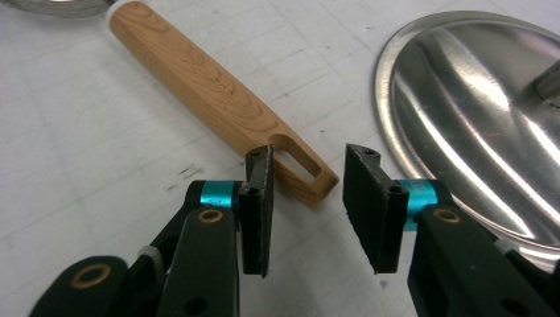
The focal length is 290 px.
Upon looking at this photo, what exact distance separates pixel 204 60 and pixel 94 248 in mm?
82

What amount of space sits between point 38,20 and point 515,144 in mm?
234

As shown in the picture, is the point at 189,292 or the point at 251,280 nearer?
the point at 189,292

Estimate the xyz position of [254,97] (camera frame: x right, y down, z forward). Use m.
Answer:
(-0.010, -0.025, 0.115)

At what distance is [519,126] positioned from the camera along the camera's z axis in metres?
0.125

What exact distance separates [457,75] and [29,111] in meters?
0.196

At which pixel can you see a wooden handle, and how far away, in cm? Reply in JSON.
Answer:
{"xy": [211, 85], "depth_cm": 11.4}

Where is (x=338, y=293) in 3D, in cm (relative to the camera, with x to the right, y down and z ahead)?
(2.1, 4.6, 9.8)

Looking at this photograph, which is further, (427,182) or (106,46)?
(106,46)

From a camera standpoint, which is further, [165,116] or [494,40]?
[494,40]

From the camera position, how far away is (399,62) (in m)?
0.145

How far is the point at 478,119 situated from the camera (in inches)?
5.02

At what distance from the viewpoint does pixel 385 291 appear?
10.0 centimetres

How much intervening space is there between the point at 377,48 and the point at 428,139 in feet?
0.199

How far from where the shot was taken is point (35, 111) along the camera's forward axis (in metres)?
0.122

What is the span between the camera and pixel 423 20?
0.533 feet

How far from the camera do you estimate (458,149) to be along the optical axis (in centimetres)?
12.2

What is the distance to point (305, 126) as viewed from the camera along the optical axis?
128 millimetres
